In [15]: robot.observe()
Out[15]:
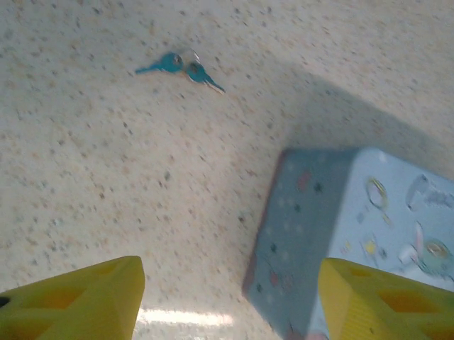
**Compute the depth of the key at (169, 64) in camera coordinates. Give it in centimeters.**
I'd say 17.7 centimeters.

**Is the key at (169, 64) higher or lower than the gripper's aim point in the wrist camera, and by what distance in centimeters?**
Just 5.3 centimeters up.

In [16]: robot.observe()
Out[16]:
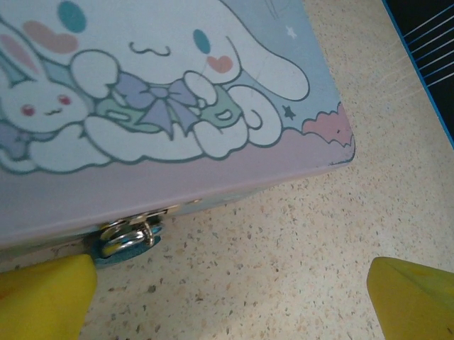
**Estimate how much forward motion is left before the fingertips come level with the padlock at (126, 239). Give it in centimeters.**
The padlock at (126, 239): 1.1 centimeters.

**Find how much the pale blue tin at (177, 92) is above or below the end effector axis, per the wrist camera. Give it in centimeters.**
That's 5.8 centimeters up, gripper frame.

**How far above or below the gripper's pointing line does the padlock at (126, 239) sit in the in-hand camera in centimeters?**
Move 0.3 centimeters up.

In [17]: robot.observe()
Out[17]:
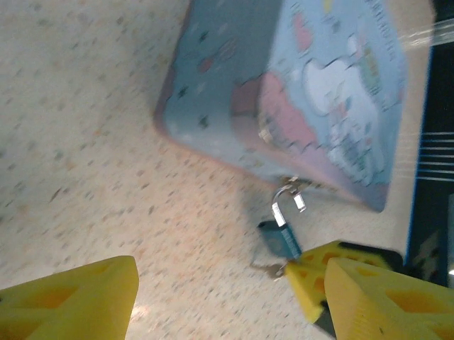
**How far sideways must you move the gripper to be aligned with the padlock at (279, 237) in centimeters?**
Just about 3.1 centimeters to the right.

